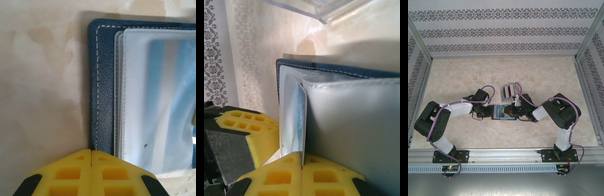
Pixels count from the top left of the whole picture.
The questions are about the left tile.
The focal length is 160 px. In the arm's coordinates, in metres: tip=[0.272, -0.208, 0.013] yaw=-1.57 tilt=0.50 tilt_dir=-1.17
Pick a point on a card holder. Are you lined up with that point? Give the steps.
Card holder: pixel (102, 90)
Going straight down, the gripper lands at: (89, 156)
Error right in the image ≈ 0.005 m
Error up in the image ≈ 0.041 m
Image right, in the arm's axes = (cos(yaw), sin(yaw)) = (cos(-1.57), sin(-1.57)) = (0.001, -1.000)
Image up, in the arm's axes = (-sin(yaw), cos(yaw)) = (1.000, 0.001)
Move = error right · image right + error up · image up = 0.005 · (0.001, -1.000) + 0.041 · (1.000, 0.001) = (0.041, -0.005) m
Target = tip + move = (0.272, -0.208) + (0.041, -0.005) = (0.313, -0.213) m
Distance to move = √(0.041² + (-0.005)²) = 0.041 m
Lined up (within 0.02 m)? 0.041 ≥ 0.02, so no
